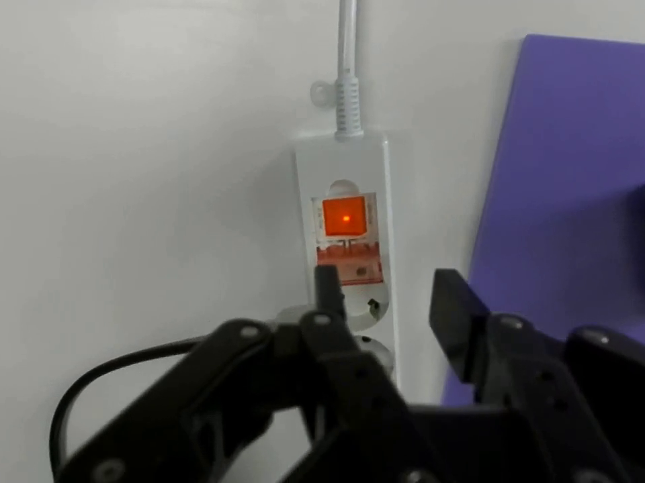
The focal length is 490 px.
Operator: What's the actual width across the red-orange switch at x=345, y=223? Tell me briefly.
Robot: My estimate is 2.1 centimetres.
